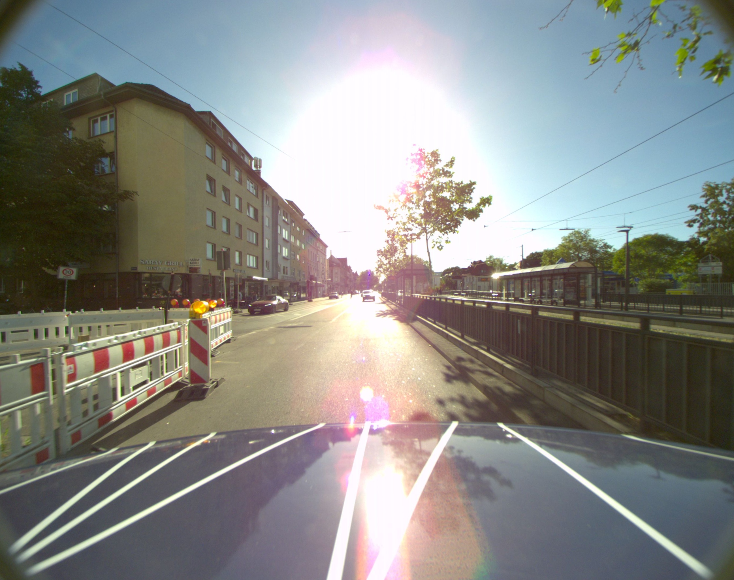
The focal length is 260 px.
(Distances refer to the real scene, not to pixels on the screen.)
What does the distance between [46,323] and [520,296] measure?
30.2 meters

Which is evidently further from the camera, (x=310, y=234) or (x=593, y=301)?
(x=310, y=234)

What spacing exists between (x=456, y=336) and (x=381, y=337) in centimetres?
296

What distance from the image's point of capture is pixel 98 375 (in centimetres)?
295

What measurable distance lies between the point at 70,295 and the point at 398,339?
25898 mm

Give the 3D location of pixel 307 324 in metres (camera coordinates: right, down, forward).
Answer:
(-3.16, 1.62, 13.44)

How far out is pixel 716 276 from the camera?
29.6 meters

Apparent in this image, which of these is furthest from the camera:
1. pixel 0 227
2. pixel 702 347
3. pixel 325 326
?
pixel 0 227

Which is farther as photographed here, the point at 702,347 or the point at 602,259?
the point at 602,259

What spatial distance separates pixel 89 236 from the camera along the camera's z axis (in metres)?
15.5

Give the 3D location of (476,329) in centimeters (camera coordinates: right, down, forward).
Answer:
(229, 77, 546)

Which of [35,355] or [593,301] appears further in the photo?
[593,301]

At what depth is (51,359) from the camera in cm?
696

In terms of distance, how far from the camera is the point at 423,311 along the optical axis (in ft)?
36.6

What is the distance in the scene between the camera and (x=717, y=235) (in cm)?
3012

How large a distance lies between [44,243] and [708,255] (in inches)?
2330

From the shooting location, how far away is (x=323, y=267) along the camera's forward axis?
67.7 meters

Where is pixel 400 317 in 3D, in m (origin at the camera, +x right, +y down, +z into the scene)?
(1.81, 1.41, 14.65)

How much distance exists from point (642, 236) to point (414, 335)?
165 feet

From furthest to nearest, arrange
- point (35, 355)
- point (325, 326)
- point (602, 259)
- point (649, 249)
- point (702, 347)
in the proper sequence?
point (602, 259) > point (649, 249) > point (325, 326) > point (35, 355) > point (702, 347)

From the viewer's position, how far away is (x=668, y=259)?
134ft

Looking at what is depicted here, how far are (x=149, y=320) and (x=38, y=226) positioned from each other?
12.0m

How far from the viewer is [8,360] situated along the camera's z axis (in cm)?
692
